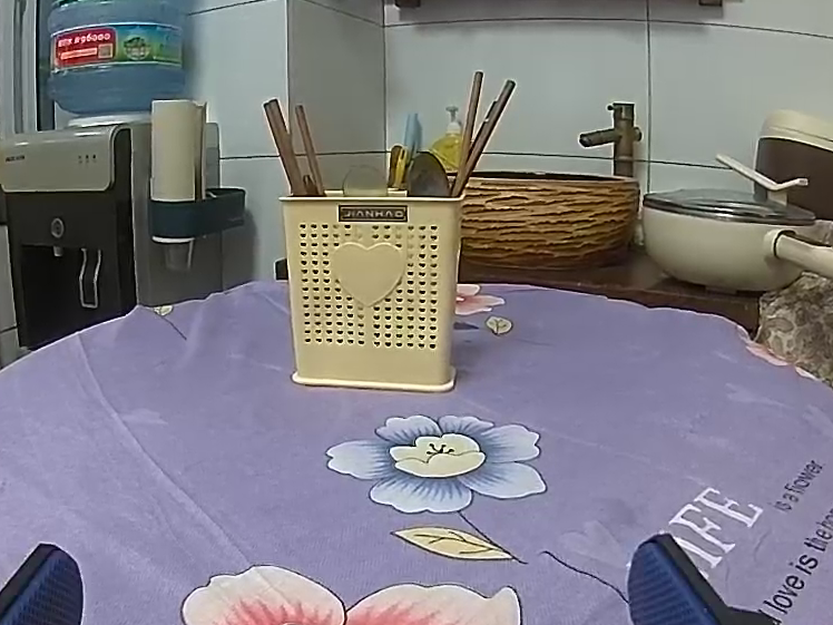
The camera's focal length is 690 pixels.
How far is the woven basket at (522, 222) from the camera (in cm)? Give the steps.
Physical size: about 14.6 cm
Opposite edges: (550, 267), (552, 173)
Size in the image = sqrt((552 - 550)^2 + (267 - 173)^2) = 94 px
Distance from the camera = focal length * physical size / size in the image = 690 * 14.6 / 94 = 107.2 cm
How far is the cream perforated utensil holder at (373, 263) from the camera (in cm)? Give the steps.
Physical size: about 13.1 cm
Opposite edges: (288, 292), (454, 292)
Size in the image = 454 - 288 = 166 px
Distance from the camera = focal length * physical size / size in the image = 690 * 13.1 / 166 = 54.5 cm
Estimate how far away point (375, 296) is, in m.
0.530
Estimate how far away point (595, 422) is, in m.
0.462
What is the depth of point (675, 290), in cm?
91.1
